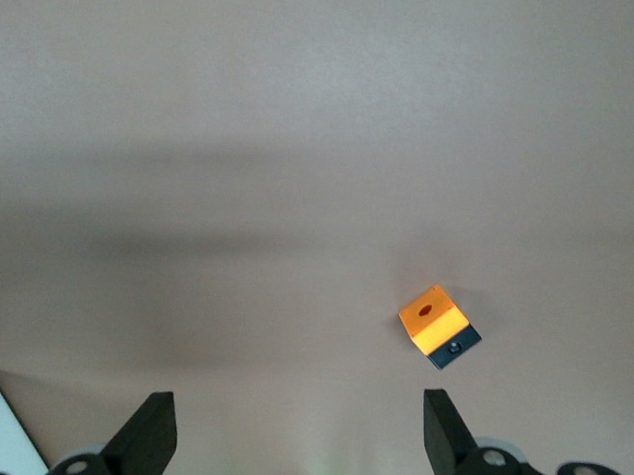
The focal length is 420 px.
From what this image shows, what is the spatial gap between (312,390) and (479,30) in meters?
0.541

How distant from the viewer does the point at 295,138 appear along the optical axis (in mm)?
532

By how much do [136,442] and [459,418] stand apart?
0.314 ft

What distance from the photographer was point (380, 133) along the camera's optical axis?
0.535m

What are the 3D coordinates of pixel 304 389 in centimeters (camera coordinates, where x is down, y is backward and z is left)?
(23.0, -63.7, 1.9)

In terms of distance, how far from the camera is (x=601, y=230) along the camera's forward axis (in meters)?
0.585

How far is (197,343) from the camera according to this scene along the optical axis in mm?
606

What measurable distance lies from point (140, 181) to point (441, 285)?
0.427 m

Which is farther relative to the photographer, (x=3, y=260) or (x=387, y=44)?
(x=3, y=260)

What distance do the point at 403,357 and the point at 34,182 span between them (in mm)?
552

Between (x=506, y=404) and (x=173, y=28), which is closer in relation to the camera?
(x=173, y=28)

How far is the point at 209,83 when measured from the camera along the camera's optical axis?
1.672 ft

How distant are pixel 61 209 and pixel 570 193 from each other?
2.209ft

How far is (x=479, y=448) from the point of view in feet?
0.362

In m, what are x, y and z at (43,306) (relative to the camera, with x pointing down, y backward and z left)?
(0.094, -0.580, 0.373)

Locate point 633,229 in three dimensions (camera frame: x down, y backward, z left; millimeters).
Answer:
(-11, -586, -451)

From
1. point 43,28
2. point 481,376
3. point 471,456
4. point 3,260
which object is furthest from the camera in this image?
point 481,376

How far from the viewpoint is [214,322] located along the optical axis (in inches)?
23.55

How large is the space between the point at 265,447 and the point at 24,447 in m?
0.349

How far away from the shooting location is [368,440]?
0.671 meters

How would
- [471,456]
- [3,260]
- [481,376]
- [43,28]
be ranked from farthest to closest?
[481,376] > [3,260] > [43,28] > [471,456]

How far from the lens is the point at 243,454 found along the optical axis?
2.191 ft

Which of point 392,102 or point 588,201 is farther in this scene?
point 588,201
